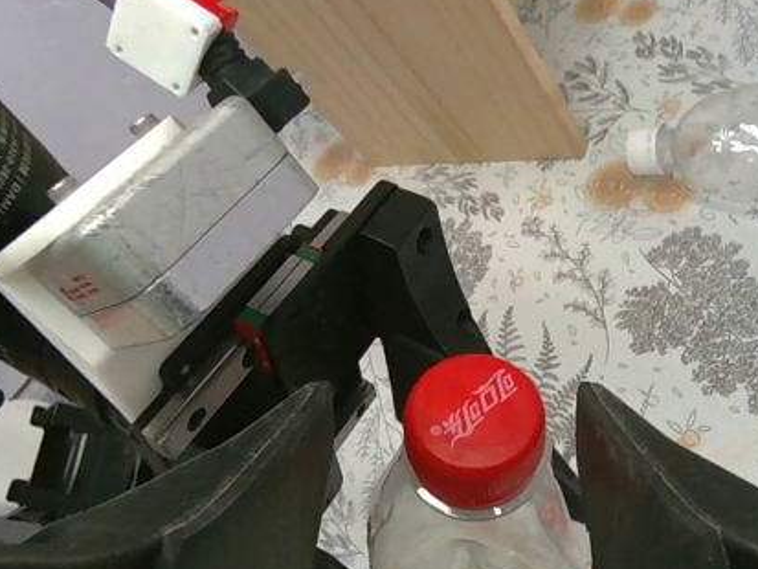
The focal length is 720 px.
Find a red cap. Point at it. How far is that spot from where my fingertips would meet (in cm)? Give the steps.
Where the fingertips would meet: pixel (452, 402), depth ~ 14.9 cm
Red cap: pixel (476, 404), depth ~ 14.8 cm
Ahead = object depth - fingertip depth = 14.8 - 14.9 = -0.1 cm
Right of the fingertips ~ 0.5 cm
Down from the fingertips ~ 0.0 cm
Straight-line distance = sqrt(ahead**2 + right**2 + down**2) = sqrt((-0.1)**2 + 0.5**2 + 0.0**2) = 0.5 cm
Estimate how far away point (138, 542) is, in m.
0.07
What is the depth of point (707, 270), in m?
0.44
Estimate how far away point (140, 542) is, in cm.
7.0
